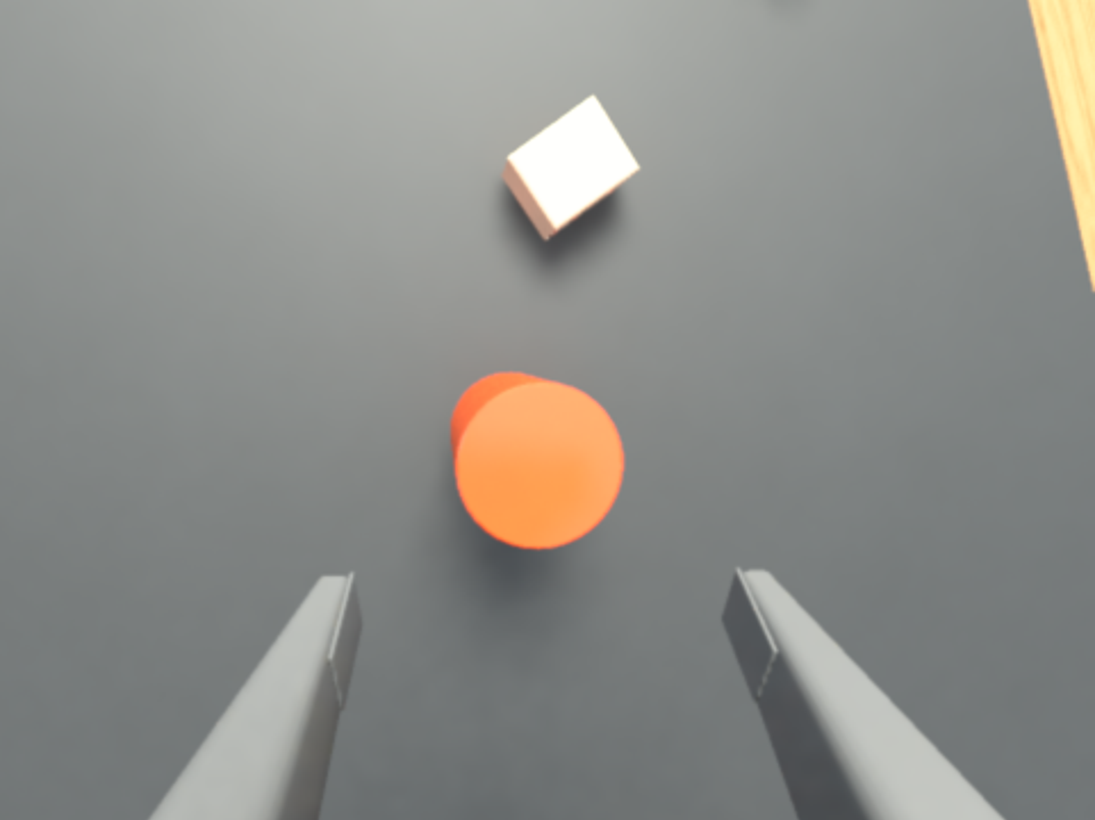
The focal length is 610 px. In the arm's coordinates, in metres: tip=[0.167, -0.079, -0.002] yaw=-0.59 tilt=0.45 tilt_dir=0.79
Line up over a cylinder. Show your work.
Cylinder: pixel (533, 461)
Where the gripper would land: (507, 511)
Offset right in the picture ~ 0.008 m
Offset up in the picture ~ 0.015 m
Picture right, in the arm's axes = (cos(yaw), sin(yaw)) = (cos(-0.59), sin(-0.59)) = (0.831, -0.556)
Picture up, in the arm's axes = (-sin(yaw), cos(yaw)) = (0.556, 0.831)
Move = offset right * picture right + offset up * picture up = 0.008 * (0.831, -0.556) + 0.015 * (0.556, 0.831) = (0.015, 0.008) m
New position = tip + move = (0.167, -0.079) + (0.015, 0.008) = (0.182, -0.071) m
Length of the move = sqrt(0.015**2 + 0.008**2) = 0.017 m
Lined up to begin with (within 0.02 m)? 0.017 < 0.02, so yes
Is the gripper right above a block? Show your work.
Block: pixel (567, 167)
Where the gripper would land: (507, 511)
Offset right in the picture ~ 0.029 m
Offset up in the picture ~ 0.113 m
Picture right, in the arm's axes = (cos(yaw), sin(yaw)) = (cos(-0.59), sin(-0.59)) = (0.831, -0.556)
Picture up, in the arm's axes = (-sin(yaw), cos(yaw)) = (0.556, 0.831)
Move = offset right * picture right + offset up * picture up = 0.029 * (0.831, -0.556) + 0.113 * (0.556, 0.831) = (0.087, 0.078) m
New position = tip + move = (0.167, -0.079) + (0.087, 0.078) = (0.254, -0.001) m
Length of the move = sqrt(0.087**2 + 0.078**2) = 0.117 m
Lined up (within 0.02 m)? 0.117 >= 0.02, so no
